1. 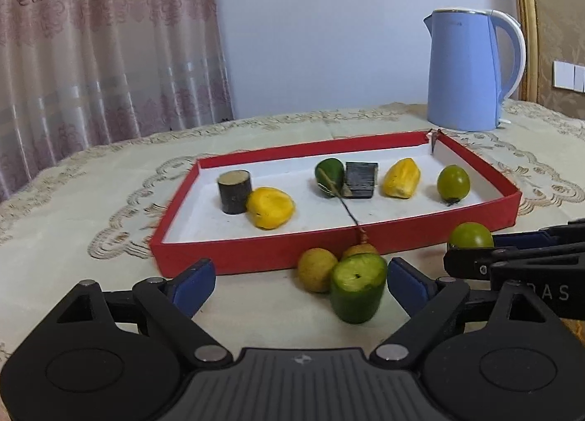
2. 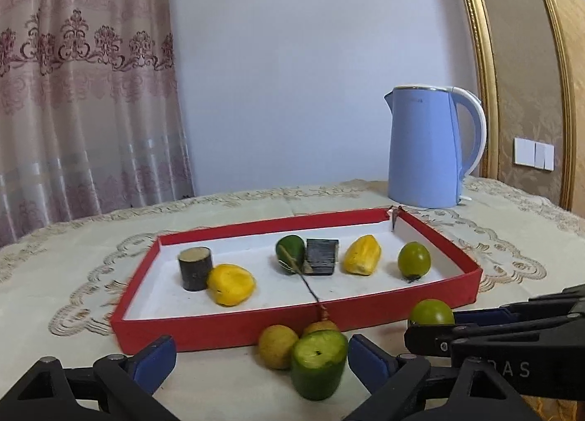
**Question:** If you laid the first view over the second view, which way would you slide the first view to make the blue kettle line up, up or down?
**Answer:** Down.

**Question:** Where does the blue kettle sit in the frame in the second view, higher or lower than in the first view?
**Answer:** Lower.

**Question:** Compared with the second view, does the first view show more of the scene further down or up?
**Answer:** Down.

